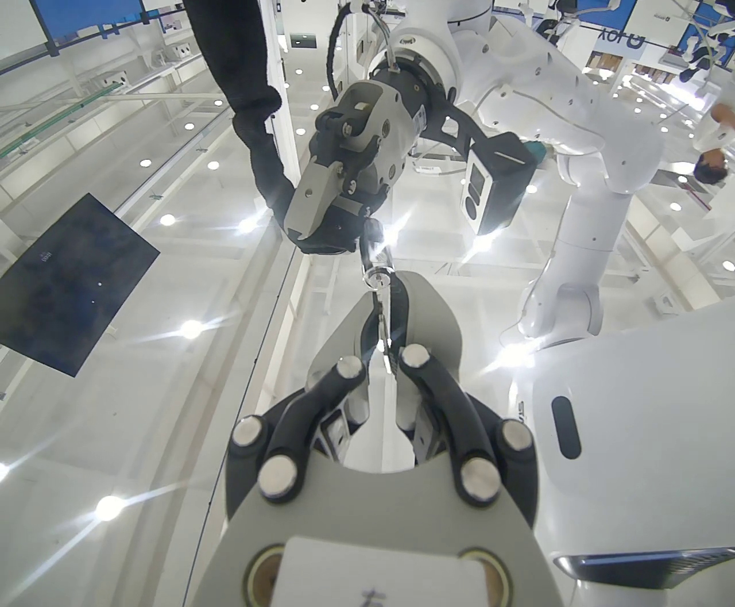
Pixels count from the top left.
### Estimate the real-world distance between the key located at column 384, row 322 and pixel column 159, row 372. Report lengths in cm. Round it. Spell it out.
Four hundred seventy centimetres.

### What is the distance between the camera and the key located at column 384, row 322? Report lengths in cm. Round it. Spell it out.
Eleven centimetres.

### how far away is pixel column 136, row 110 from the camera in this shot
Report lengths in cm. Round it. Spell it out.
Four hundred ninety-nine centimetres.

### Less than 10 centimetres from the camera: is that where pixel column 480, row 164 is? Reply YES or NO.
NO.

